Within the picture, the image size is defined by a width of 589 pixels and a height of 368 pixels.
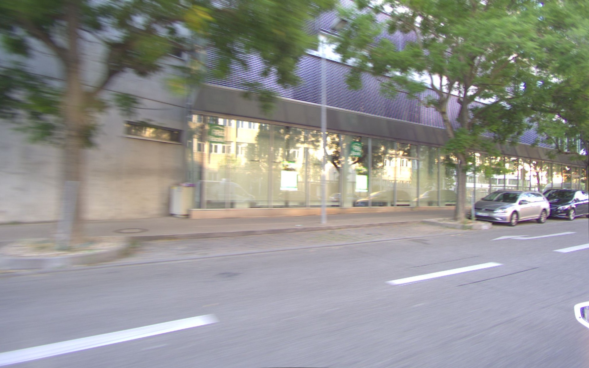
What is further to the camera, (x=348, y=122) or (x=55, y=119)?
(x=348, y=122)

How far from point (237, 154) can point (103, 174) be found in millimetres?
4683

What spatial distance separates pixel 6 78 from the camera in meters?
5.98

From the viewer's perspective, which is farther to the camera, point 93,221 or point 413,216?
point 413,216

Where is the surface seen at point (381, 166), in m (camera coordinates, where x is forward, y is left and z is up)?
(16.89, -4.71, 1.07)

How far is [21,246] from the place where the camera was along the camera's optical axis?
5635mm

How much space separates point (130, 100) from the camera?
232 inches

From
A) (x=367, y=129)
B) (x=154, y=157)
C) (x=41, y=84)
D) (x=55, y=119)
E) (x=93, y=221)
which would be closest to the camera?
(x=41, y=84)

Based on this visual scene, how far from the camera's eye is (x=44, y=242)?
579cm

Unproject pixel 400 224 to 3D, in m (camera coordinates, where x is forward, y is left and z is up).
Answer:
(11.89, -4.08, -1.45)

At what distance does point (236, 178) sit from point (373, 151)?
8.86 meters

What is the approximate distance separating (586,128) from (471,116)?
14.1 feet

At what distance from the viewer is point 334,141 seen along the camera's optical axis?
1596 centimetres

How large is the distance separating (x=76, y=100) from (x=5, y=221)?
4972 millimetres

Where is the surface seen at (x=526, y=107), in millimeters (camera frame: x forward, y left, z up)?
(11533, -8768, 2900)

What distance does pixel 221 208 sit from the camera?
1163 cm

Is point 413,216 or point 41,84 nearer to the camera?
point 41,84

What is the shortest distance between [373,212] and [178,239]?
9.31 metres

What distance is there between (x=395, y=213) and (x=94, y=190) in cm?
1200

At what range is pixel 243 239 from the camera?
8402 mm

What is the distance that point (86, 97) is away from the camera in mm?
6247

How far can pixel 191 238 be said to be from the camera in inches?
320

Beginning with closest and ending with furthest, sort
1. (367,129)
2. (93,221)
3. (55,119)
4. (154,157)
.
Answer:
(55,119) → (93,221) → (154,157) → (367,129)
